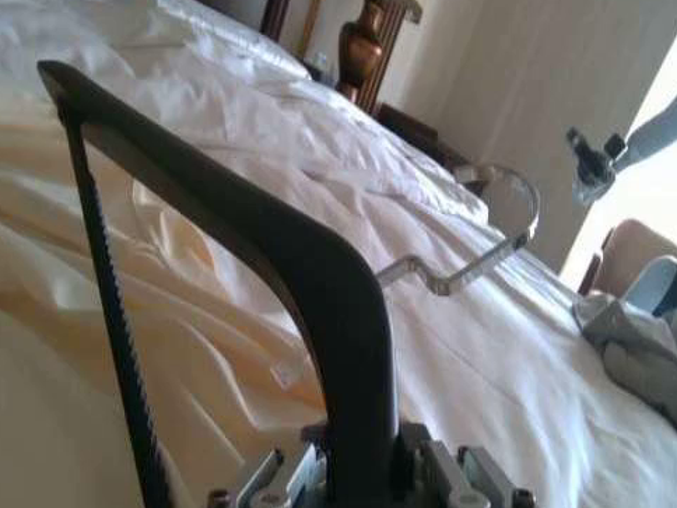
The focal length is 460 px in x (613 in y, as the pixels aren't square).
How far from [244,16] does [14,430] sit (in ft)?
6.068

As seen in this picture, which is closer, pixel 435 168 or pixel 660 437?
pixel 660 437

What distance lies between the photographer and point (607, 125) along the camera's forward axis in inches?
112.38

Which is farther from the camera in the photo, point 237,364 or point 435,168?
point 435,168

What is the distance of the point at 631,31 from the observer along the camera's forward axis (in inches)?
110.95

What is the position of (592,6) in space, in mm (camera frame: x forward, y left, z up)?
(2933, -1592, 1161)

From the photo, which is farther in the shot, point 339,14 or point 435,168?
point 339,14

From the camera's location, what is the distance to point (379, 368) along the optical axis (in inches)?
7.57

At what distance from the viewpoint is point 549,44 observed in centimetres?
306.2

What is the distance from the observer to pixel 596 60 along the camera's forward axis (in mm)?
2910

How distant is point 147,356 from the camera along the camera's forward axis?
0.253m

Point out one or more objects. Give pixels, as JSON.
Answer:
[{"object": "hanger", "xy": [242, 213]}]

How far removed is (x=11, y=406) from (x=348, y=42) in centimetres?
205.9

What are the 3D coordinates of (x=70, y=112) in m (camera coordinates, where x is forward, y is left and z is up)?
(0.270, 0.159, 0.063)

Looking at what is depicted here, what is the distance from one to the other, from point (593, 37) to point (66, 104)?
3.327 meters

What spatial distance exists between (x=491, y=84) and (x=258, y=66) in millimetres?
2646

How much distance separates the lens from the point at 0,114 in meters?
0.385

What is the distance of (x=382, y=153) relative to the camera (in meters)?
1.053
